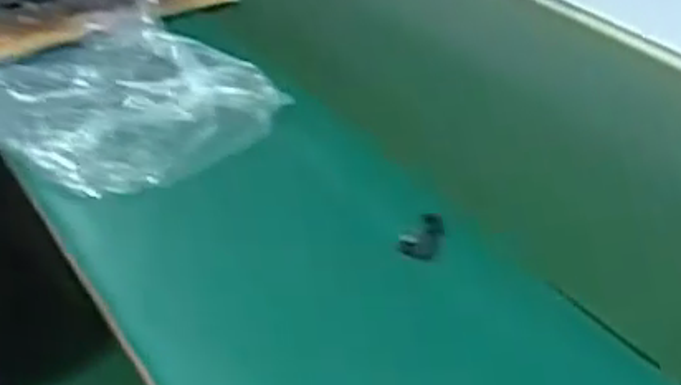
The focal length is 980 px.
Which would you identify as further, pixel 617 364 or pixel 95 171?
pixel 95 171

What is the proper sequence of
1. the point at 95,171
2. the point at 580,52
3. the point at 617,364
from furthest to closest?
the point at 580,52 → the point at 95,171 → the point at 617,364

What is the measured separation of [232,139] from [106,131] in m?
0.14

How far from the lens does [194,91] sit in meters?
1.12

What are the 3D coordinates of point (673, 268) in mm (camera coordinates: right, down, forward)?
(537, 123, 1570)

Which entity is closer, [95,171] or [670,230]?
[95,171]

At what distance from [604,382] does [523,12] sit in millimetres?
819

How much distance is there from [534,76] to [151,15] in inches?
25.03

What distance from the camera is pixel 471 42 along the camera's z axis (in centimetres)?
164.3

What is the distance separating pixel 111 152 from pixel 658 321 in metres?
1.03

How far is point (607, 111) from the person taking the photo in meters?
1.49

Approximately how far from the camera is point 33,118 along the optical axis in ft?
3.50

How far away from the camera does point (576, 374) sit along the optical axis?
78.1 centimetres

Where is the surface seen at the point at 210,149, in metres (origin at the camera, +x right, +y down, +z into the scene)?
(-0.145, -0.048, 1.094)

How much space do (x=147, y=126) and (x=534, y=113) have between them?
78.0 centimetres

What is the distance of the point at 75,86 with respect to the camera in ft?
3.72

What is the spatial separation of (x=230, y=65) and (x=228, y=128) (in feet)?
0.30

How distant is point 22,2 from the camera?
1.30 m

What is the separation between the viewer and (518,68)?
1603mm

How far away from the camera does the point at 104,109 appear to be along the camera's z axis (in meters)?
1.11

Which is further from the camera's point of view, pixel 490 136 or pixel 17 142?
pixel 490 136

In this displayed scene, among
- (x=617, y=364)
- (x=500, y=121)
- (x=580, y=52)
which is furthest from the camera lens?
(x=500, y=121)

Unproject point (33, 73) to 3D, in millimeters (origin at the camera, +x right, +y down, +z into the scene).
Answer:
(-358, -139, 1145)
